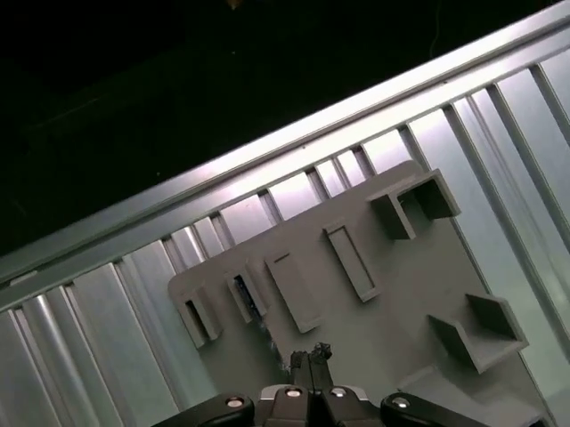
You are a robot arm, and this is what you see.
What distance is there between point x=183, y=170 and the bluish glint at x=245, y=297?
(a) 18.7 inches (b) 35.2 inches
b
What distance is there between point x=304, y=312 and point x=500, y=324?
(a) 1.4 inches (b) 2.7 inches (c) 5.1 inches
c
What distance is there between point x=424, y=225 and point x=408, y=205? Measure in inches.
0.8 inches
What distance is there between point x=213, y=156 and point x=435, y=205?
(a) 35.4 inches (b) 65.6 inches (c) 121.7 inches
a
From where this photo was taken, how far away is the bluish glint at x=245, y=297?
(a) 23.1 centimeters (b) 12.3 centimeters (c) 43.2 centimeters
a
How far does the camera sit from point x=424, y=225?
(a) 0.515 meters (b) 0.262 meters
b
